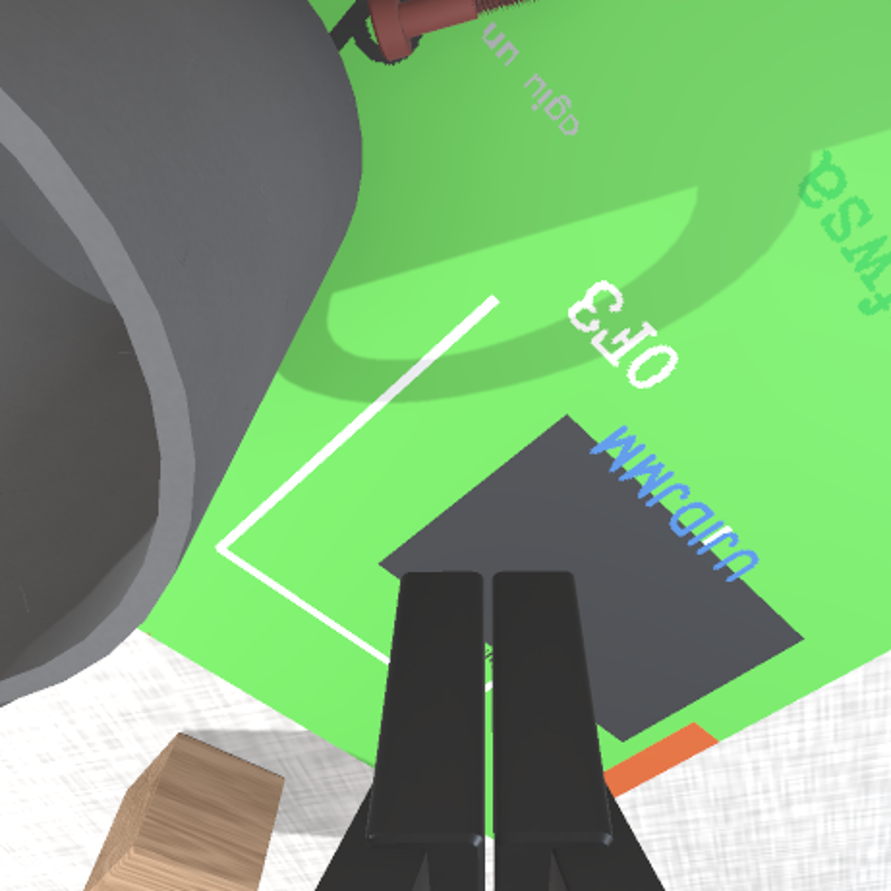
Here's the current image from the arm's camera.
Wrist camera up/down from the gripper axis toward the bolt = up
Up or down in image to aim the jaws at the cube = down
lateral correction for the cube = left
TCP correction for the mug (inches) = left by 4 and up by 0
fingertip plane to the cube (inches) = 3
